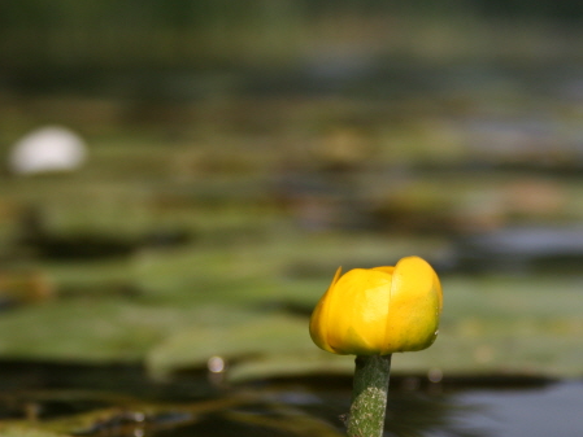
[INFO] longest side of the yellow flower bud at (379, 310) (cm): 4.5
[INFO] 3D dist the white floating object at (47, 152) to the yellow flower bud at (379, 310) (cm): 109.4
